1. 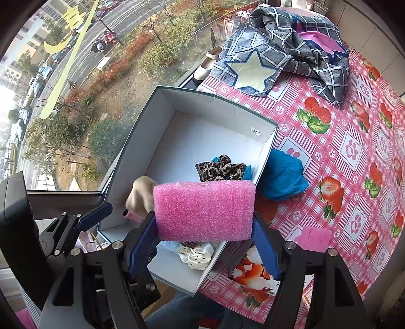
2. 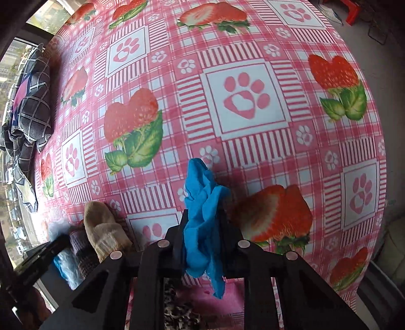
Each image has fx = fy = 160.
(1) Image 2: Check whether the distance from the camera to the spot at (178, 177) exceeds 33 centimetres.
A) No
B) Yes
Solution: A
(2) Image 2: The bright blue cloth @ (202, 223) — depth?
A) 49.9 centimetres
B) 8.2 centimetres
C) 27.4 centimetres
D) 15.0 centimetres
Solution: B
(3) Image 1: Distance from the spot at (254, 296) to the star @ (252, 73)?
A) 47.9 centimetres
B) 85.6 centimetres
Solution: A
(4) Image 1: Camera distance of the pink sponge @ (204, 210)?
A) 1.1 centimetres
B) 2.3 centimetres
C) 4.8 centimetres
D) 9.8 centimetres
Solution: D
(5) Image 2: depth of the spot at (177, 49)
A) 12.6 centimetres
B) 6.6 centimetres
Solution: A
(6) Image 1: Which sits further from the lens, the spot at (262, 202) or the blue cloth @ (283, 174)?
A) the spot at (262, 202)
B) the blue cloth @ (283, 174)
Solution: A
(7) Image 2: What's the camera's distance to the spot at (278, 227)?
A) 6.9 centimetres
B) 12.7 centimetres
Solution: B
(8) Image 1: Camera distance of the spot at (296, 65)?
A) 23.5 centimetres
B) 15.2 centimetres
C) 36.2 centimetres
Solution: A
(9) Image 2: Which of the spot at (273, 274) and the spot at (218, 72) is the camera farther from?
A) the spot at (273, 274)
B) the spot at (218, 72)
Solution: B
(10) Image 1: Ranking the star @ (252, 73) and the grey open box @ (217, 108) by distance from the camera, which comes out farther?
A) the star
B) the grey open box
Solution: A
